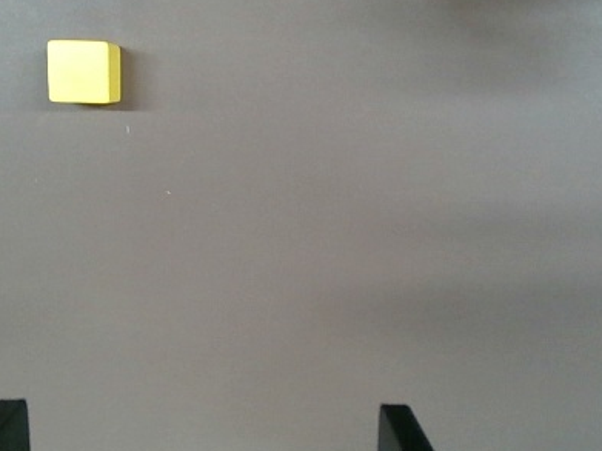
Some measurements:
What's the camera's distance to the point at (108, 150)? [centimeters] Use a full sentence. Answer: Measured from the camera, the point at (108, 150) is 52.7 centimeters away.
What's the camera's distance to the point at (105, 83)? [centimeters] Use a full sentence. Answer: Measured from the camera, the point at (105, 83) is 46.1 centimeters away.
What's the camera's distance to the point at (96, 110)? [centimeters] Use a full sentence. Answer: Measured from the camera, the point at (96, 110) is 51.8 centimeters away.
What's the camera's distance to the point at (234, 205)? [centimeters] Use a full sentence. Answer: Measured from the camera, the point at (234, 205) is 54.9 centimeters away.
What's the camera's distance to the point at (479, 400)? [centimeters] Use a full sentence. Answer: Measured from the camera, the point at (479, 400) is 61.6 centimeters away.
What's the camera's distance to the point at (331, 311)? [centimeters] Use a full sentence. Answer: Measured from the camera, the point at (331, 311) is 58.1 centimeters away.
